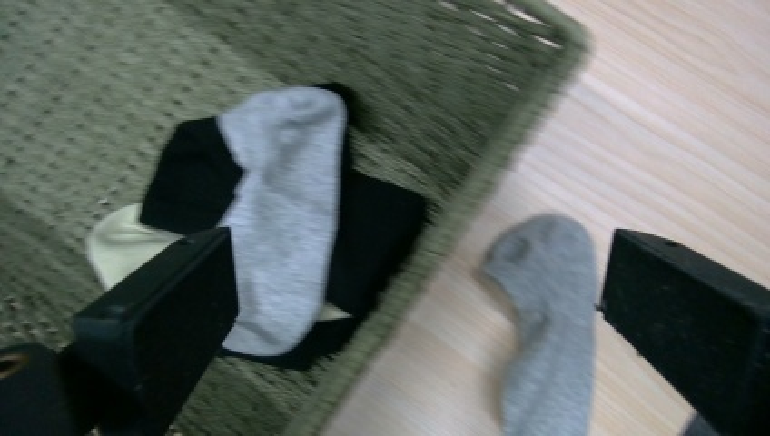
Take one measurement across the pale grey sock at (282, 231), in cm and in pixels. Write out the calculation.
Real size: about 13.5 cm
Edges: (282, 89), (282, 353)
Apparent size = 353 - 89 = 264 px
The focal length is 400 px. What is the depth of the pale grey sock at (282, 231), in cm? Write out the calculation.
Distance from the camera = focal length * real size / apparent size = 400 * 13.5 / 264 = 20.5 cm
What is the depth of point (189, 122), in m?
0.22
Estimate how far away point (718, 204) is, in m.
0.24
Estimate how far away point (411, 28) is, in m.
0.18
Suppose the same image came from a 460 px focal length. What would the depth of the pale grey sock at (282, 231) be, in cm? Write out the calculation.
Distance from the camera = focal length * real size / apparent size = 460 * 13.5 / 264 = 23.5 cm
